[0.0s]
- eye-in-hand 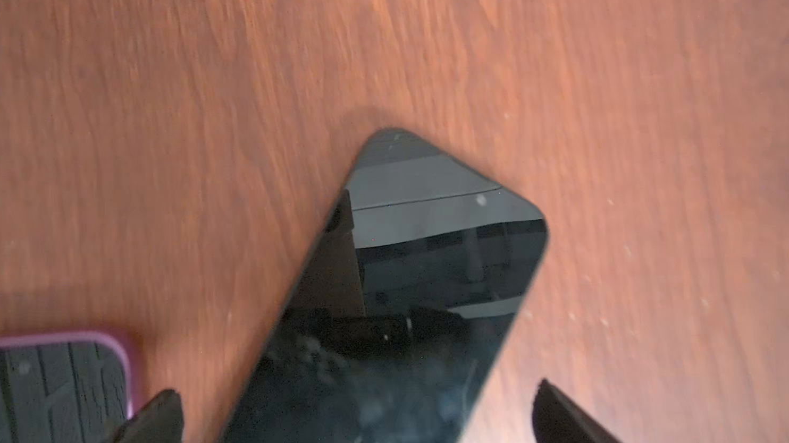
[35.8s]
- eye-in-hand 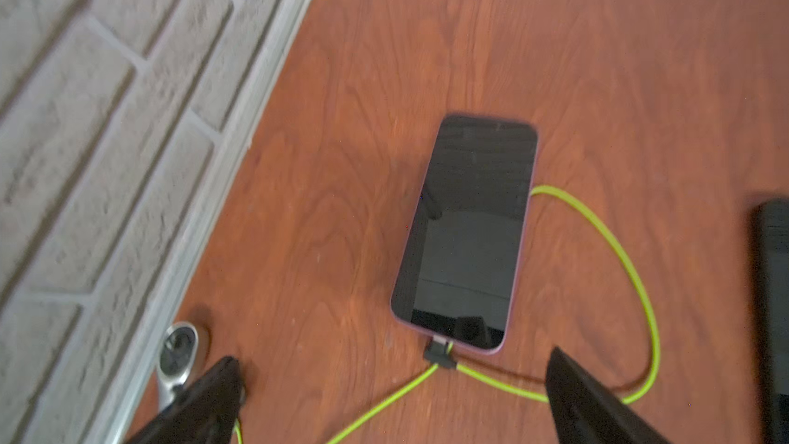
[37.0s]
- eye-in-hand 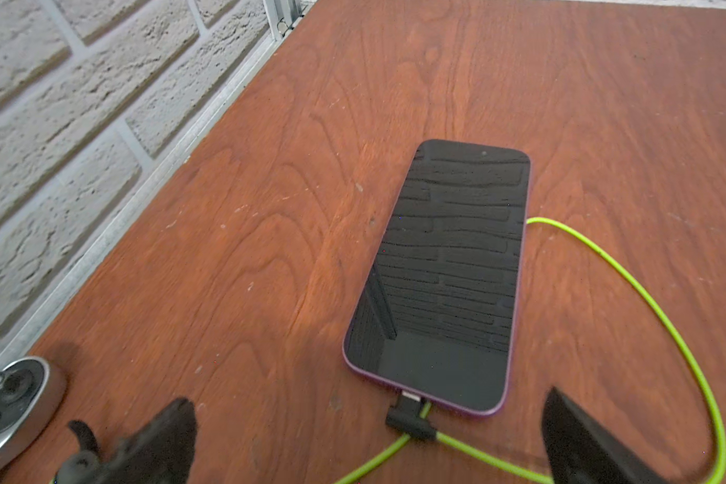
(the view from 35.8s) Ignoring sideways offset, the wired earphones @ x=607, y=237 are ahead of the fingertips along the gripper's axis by 101 millimeters.
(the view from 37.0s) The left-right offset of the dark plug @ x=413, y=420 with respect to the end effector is 16 millimeters right.
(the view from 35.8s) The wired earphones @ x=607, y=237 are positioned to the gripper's right.
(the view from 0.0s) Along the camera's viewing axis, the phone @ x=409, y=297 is 130 millimeters out.
